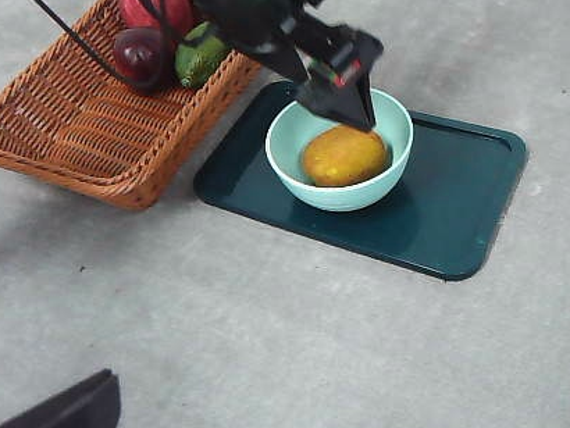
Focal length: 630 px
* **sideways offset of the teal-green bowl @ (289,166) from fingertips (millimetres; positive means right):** -49
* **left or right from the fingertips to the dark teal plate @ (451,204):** right
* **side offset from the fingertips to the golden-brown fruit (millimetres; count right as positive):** -2
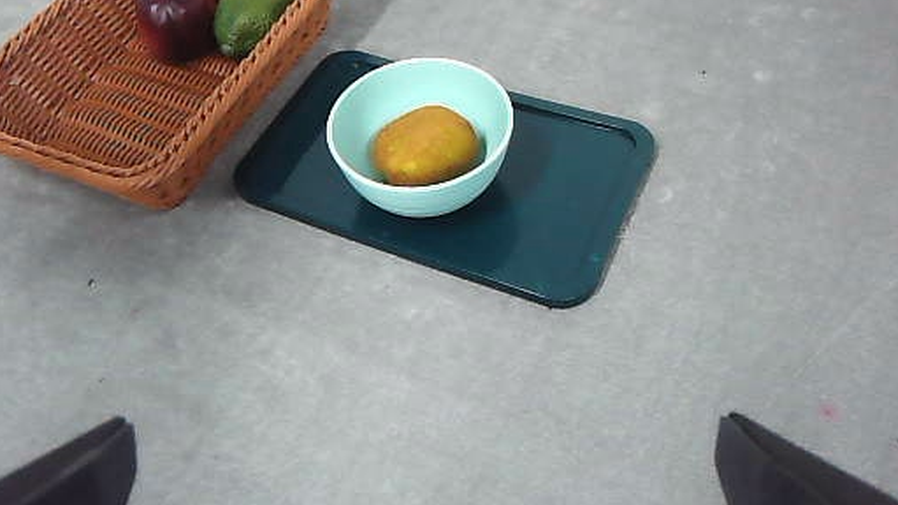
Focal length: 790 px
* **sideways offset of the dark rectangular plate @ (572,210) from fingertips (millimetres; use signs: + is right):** +97
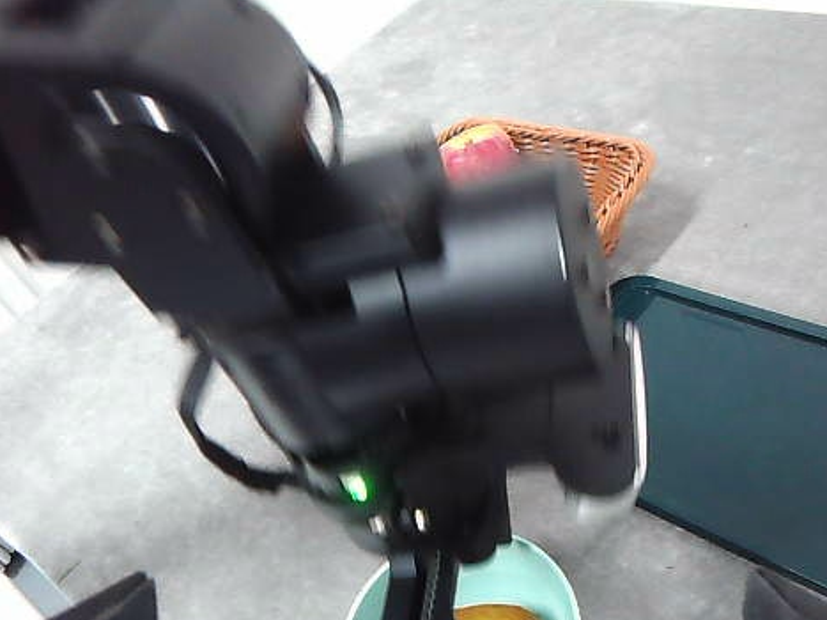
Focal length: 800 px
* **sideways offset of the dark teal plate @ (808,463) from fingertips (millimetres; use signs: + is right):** +198
